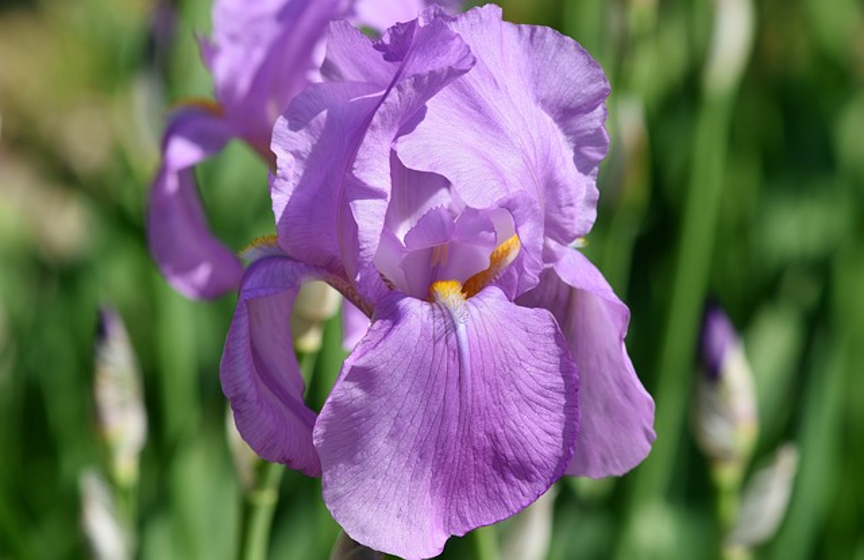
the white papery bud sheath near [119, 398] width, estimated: 1.5 centimetres.
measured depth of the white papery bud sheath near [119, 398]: 55.6 centimetres.
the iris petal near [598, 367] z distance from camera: 43.7 centimetres.
